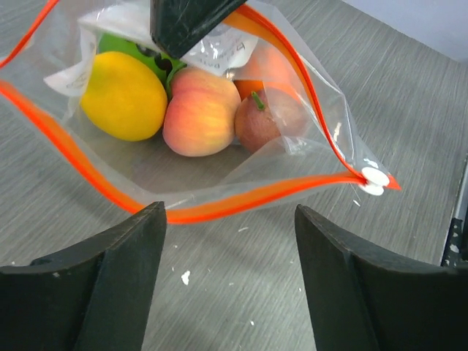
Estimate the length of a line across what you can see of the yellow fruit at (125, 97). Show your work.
Real size ~ 6.3 cm
Opposite edges: (113, 136), (138, 61)
Size in pixels = sqrt((138 - 113)**2 + (136 - 61)**2) = 79 px
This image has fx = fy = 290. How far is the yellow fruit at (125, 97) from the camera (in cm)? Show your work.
Distance = focal length * real size / size in pixels = 290 * 6.3 / 79 = 23.1 cm
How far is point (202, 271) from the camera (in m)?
0.236
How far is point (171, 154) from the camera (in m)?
0.286
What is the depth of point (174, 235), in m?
0.247
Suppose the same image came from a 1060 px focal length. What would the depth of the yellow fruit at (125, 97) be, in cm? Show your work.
Distance = focal length * real size / size in pixels = 1060 * 6.3 / 79 = 84.5 cm
